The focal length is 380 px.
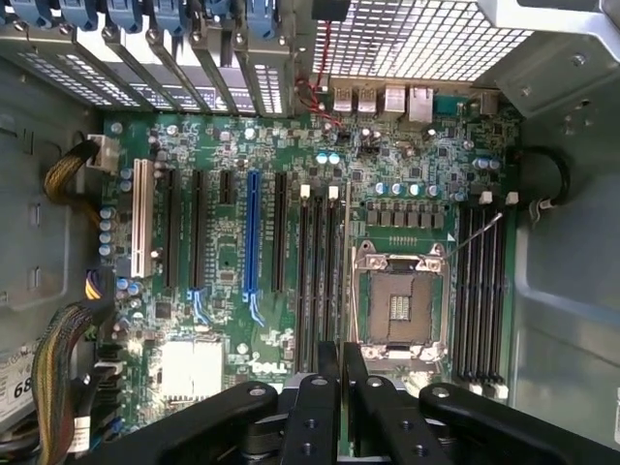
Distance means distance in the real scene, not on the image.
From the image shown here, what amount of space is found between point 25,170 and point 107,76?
7.2 centimetres

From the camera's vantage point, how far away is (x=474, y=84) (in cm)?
26.4

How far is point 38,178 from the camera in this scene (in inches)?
9.04

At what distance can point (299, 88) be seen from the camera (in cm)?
26.8

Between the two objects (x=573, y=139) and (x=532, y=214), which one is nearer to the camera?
(x=573, y=139)

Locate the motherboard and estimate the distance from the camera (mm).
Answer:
(223, 271), 294 mm

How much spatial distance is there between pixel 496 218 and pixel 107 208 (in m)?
0.293

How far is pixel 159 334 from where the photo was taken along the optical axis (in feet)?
0.961

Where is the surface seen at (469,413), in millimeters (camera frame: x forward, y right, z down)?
(91, 38, 42)

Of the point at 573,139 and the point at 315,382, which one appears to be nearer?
the point at 315,382

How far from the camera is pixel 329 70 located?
247mm

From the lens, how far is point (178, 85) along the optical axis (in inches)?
9.36

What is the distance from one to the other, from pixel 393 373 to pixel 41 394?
231 millimetres

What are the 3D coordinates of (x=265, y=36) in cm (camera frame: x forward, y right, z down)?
(17.8, -2.0, -9.4)

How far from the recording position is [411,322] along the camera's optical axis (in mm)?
298

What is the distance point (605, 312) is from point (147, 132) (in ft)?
1.068

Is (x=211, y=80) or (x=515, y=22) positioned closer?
(x=515, y=22)

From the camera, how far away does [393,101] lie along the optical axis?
268mm
